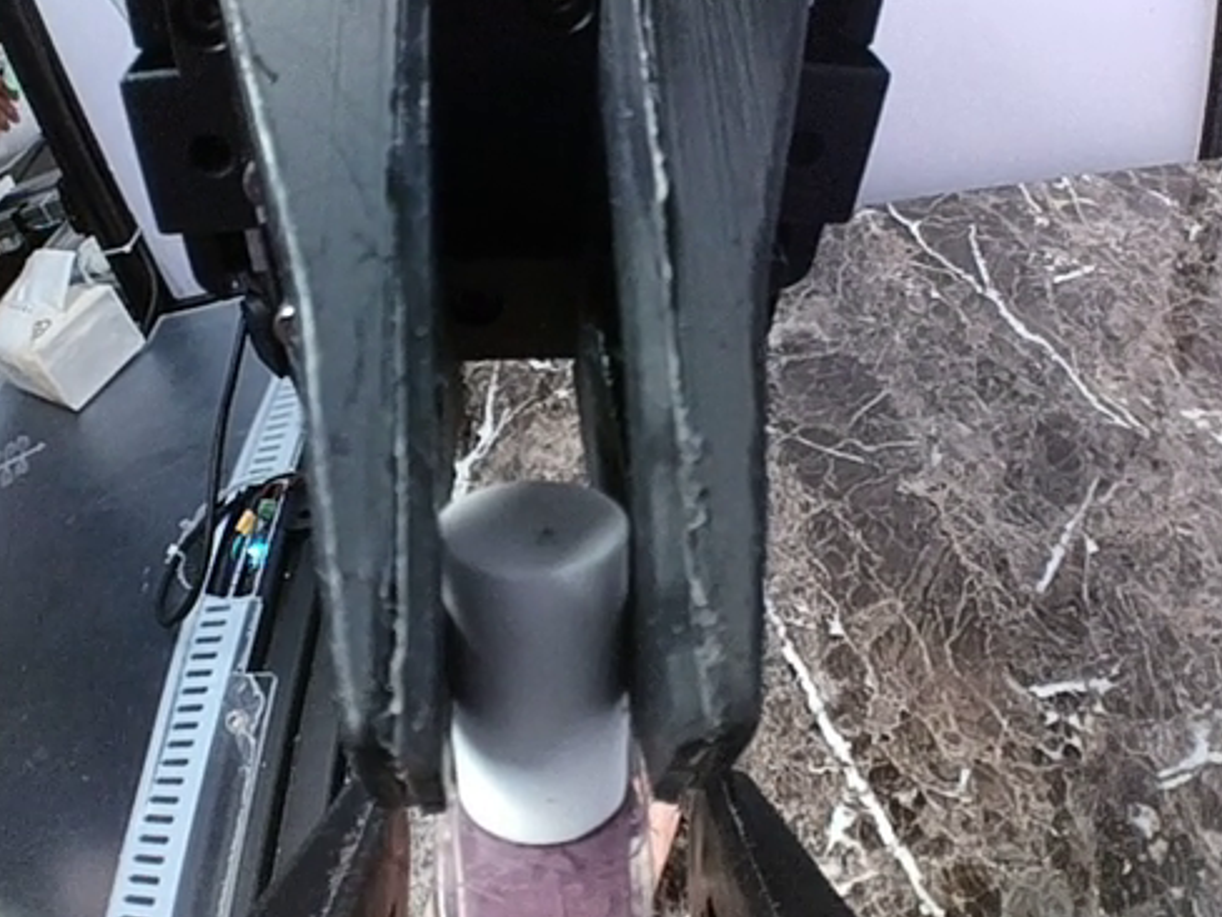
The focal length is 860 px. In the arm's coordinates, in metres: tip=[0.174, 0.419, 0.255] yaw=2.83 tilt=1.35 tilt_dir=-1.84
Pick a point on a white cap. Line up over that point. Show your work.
White cap: pixel (537, 549)
Where the gripper would land: (547, 812)
Gap right in the picture ≈ 0.009 m
Gap up in the picture ≈ 0.000 m
Picture right, in the arm's axes = (cos(yaw), sin(yaw)) = (cos(2.83), sin(2.83)) = (-0.952, 0.307)
Picture up, in the arm's axes = (-sin(yaw), cos(yaw)) = (-0.307, -0.952)
Move = gap right · picture right + gap up · picture up = 0.009 · (-0.952, 0.307) + 0.000 · (-0.307, -0.952) = (-0.009, 0.003) m
Target = tip + move = (0.174, 0.419) + (-0.009, 0.003) = (0.165, 0.422) m
Length of the move = √((-0.009)² + 0.003²) = 0.009 m
Lined up to begin with (within 0.02 m)? 0.009 < 0.02, so yes
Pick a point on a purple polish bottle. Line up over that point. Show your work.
Purple polish bottle: pixel (544, 863)
Where the gripper would land: (547, 812)
Gap right in the picture ≈ 0.005 m
Gap up in the picture ≈ -0.014 m
Picture right, in the arm's axes = (cos(yaw), sin(yaw)) = (cos(2.83), sin(2.83)) = (-0.952, 0.307)
Picture up, in the arm's axes = (-sin(yaw), cos(yaw)) = (-0.307, -0.952)
Move = gap right · picture right + gap up · picture up = 0.005 · (-0.952, 0.307) + (-0.014) · (-0.307, -0.952) = (0.000, 0.015) m
Target = tip + move = (0.174, 0.419) + (0.000, 0.015) = (0.174, 0.434) m
Length of the move = √(0.000² + 0.015²) = 0.015 m
Lined up to begin with (within 0.02 m)? 0.015 < 0.02, so yes
